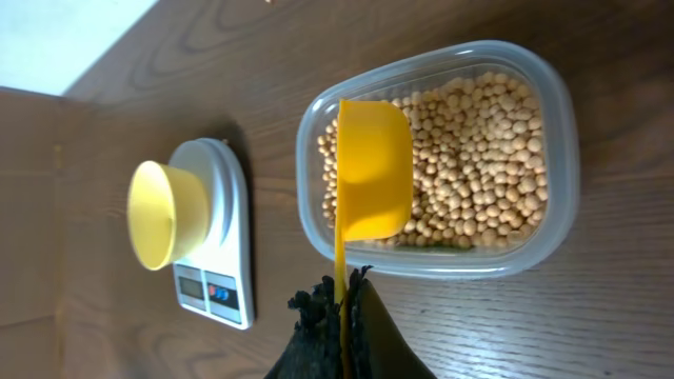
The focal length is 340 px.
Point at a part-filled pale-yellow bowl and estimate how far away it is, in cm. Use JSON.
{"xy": [172, 183], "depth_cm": 34.5}
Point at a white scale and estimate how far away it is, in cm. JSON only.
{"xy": [212, 273], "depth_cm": 40.6}
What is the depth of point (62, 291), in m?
0.910
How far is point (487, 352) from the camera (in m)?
0.230
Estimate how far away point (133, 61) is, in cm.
61.6
